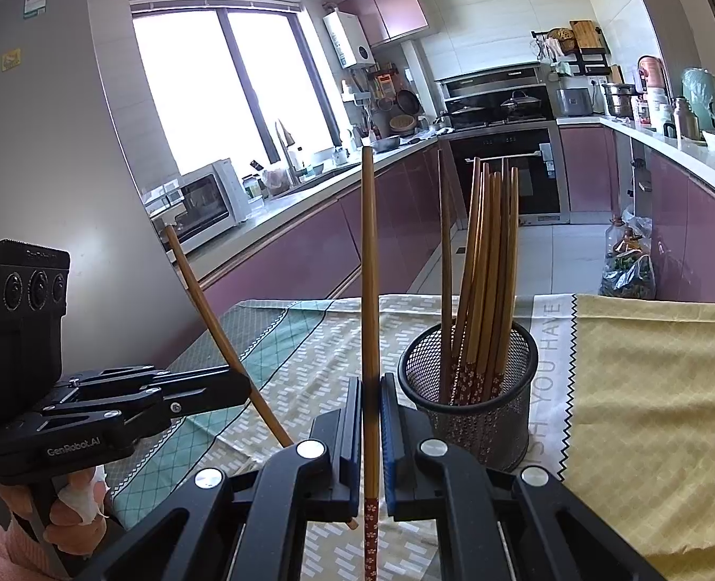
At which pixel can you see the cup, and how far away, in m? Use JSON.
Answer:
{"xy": [478, 412], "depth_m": 0.153}

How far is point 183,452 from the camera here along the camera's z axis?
1.037ft

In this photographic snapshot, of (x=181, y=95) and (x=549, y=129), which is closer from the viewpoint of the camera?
(x=181, y=95)

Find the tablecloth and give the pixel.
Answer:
[675, 390]

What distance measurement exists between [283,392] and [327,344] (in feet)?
0.296

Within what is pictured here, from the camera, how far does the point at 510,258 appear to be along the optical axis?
0.196 m

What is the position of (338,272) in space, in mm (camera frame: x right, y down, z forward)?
(-76, -72, 1274)

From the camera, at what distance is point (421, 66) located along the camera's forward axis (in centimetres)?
233.1

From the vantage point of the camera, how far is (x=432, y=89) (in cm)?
243.3

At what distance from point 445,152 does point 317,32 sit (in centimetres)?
140.6

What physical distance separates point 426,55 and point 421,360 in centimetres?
302.2

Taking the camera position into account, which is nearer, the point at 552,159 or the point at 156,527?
the point at 156,527

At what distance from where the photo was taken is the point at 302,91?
210.1 cm

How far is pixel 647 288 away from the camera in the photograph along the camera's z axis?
0.887m

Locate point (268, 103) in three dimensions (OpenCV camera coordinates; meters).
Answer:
(-0.586, -1.230, 1.842)

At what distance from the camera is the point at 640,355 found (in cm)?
21.7

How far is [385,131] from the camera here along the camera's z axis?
2533mm

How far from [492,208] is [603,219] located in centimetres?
239.3

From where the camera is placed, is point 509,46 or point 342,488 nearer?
point 342,488
